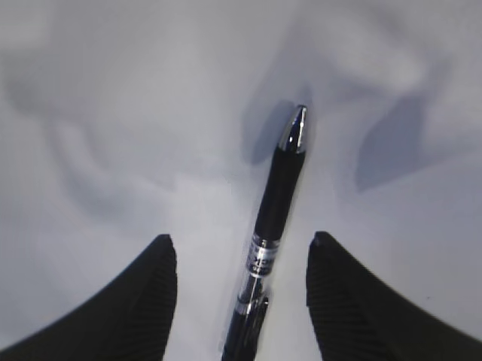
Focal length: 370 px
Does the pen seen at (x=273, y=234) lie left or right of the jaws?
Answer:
Right, I think.
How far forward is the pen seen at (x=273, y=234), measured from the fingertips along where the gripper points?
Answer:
Around 20 millimetres to go.
